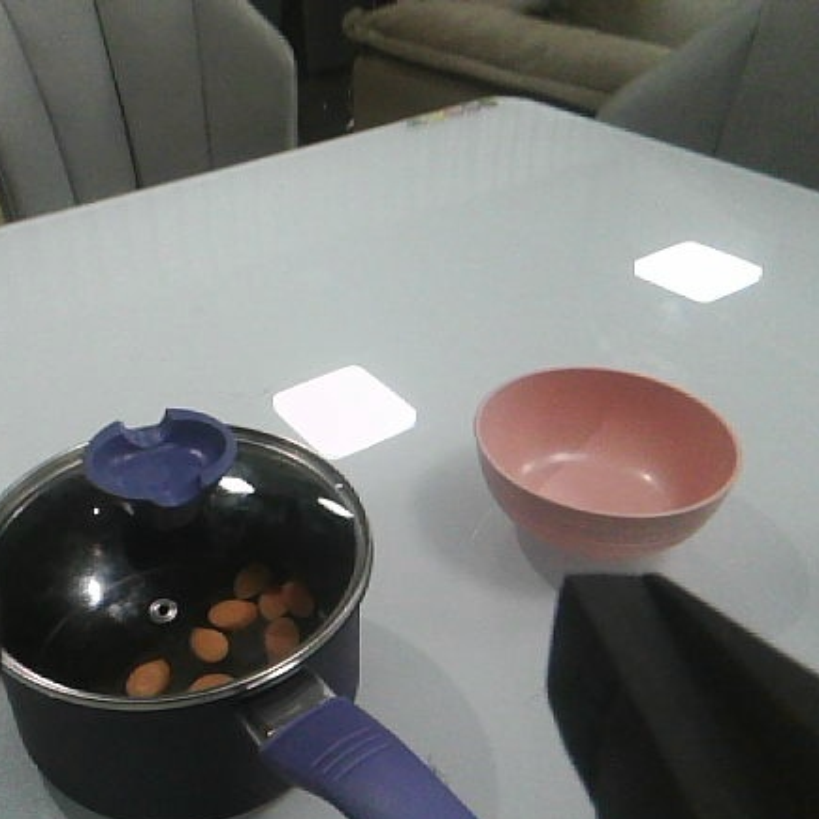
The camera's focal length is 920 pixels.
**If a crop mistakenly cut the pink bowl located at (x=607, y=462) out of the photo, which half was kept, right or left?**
left

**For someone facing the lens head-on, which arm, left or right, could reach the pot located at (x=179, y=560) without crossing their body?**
right

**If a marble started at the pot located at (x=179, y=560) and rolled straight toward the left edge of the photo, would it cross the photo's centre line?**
no

